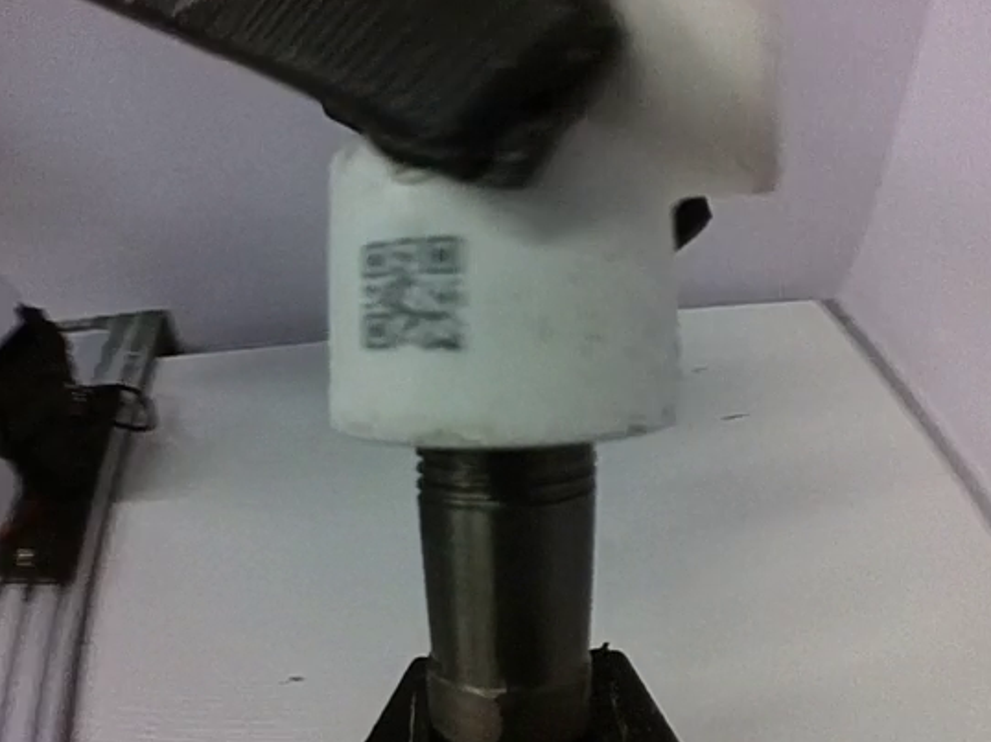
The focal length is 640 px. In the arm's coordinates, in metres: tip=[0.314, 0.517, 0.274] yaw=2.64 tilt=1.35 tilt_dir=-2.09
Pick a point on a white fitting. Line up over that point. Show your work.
White fitting: pixel (505, 317)
Going straight down, the gripper lands at: (529, 680)
Error right in the picture ~ -0.006 m
Error up in the picture ~ 0.003 m
Picture right, in the arm's axes = (cos(yaw), sin(yaw)) = (cos(2.64), sin(2.64)) = (-0.877, 0.481)
Picture up, in the arm's axes = (-sin(yaw), cos(yaw)) = (-0.481, -0.877)
Move = error right * picture right + error up * picture up = -0.006 * (-0.877, 0.481) + 0.003 * (-0.481, -0.877) = (0.004, -0.006) m
Target = tip + move = (0.314, 0.517) + (0.004, -0.006) = (0.318, 0.511) m
Distance to move = sqrt(0.004**2 + (-0.006)**2) = 0.007 m
Lined up already (within 0.02 m)? 0.007 < 0.02, so yes
